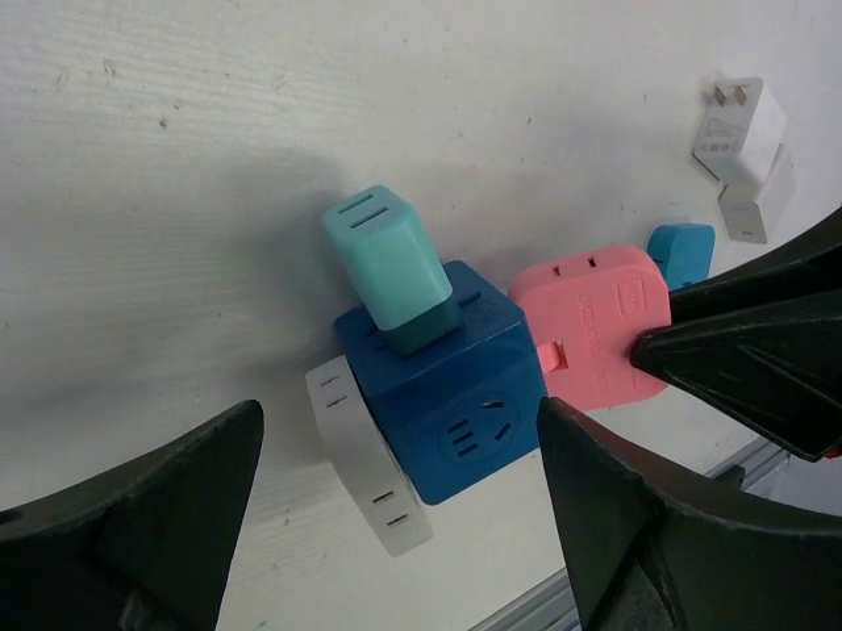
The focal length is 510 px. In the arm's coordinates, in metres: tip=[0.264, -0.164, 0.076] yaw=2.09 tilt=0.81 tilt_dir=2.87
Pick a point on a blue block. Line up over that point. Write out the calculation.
Blue block: at (454, 406)
Where the gripper would land: (364, 380)
Error right in the picture ≈ 0.025 m
Error up in the picture ≈ -0.010 m
Picture right, in the arm's axes = (cos(yaw), sin(yaw)) = (cos(2.09), sin(2.09)) = (-0.496, 0.868)
Picture up, in the arm's axes = (-sin(yaw), cos(yaw)) = (-0.868, -0.496)
Move = error right · picture right + error up · picture up = 0.025 · (-0.496, 0.868) + (-0.010) · (-0.868, -0.496) = (-0.004, 0.027) m
Target = tip + move = (0.264, -0.164) + (-0.004, 0.027) = (0.260, -0.137) m
Distance to move = √((-0.004)² + 0.027²) = 0.027 m
Lined up before the move (within 0.02 m)? 0.027 ≥ 0.02, so no
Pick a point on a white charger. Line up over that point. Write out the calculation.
White charger: at (741, 134)
Where the gripper would land: (364, 380)
Error right in the picture ≈ 0.297 m
Error up in the picture ≈ 0.086 m
Picture right, in the arm's axes = (cos(yaw), sin(yaw)) = (cos(2.09), sin(2.09)) = (-0.496, 0.868)
Picture up, in the arm's axes = (-sin(yaw), cos(yaw)) = (-0.868, -0.496)
Move = error right · picture right + error up · picture up = 0.297 · (-0.496, 0.868) + 0.086 · (-0.868, -0.496) = (-0.222, 0.215) m
Target = tip + move = (0.264, -0.164) + (-0.222, 0.215) = (0.042, 0.051) m
Distance to move = √((-0.222)² + 0.215²) = 0.309 m
Lined up before the move (within 0.02 m)? 0.309 ≥ 0.02, so no
